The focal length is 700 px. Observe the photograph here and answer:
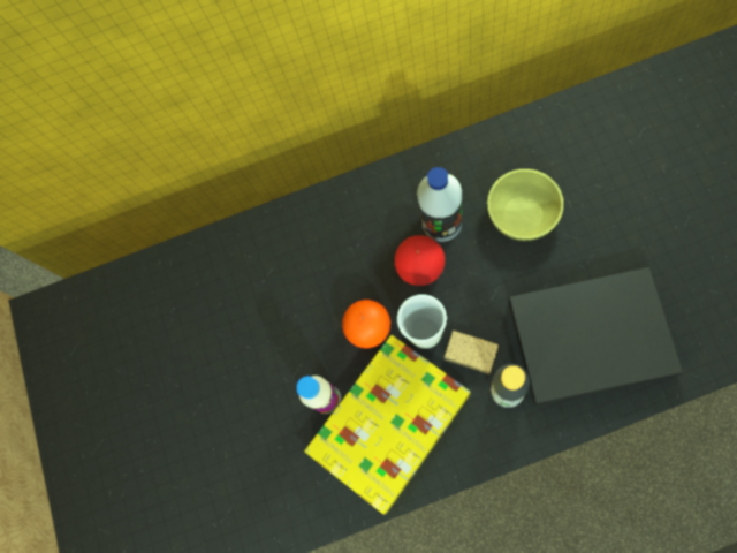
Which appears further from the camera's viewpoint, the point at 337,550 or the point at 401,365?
the point at 337,550

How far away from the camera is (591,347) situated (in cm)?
102.1

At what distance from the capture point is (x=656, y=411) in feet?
3.34

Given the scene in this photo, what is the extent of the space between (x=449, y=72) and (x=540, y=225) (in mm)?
348

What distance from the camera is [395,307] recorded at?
3.668ft

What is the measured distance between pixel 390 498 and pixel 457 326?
0.913 feet

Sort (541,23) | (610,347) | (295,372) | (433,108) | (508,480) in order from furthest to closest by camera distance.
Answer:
(508,480) > (433,108) > (541,23) > (295,372) > (610,347)

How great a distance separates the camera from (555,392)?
1010 mm

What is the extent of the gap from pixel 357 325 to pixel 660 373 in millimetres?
450

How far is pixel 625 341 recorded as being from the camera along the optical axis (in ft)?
3.34

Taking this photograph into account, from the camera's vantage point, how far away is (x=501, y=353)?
107.4cm

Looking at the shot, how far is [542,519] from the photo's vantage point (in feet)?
5.51

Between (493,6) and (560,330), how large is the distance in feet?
1.76

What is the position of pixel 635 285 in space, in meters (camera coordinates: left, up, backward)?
(-0.404, -0.013, -1.039)

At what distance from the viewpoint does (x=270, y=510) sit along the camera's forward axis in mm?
1053

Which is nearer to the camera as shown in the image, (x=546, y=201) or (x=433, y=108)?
(x=546, y=201)

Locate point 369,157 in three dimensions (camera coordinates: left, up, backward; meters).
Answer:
(-0.001, 0.248, -1.454)
